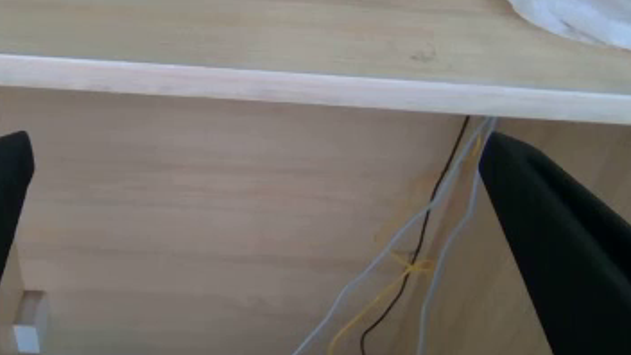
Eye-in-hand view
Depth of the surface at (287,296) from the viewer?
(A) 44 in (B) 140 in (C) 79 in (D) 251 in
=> (A) 44 in
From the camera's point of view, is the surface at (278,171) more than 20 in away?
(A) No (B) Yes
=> (B) Yes
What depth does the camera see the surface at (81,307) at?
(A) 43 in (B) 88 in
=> (A) 43 in
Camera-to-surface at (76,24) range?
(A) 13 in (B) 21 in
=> (A) 13 in
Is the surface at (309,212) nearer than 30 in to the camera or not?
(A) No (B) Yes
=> (A) No
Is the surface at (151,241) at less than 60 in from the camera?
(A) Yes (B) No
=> (A) Yes
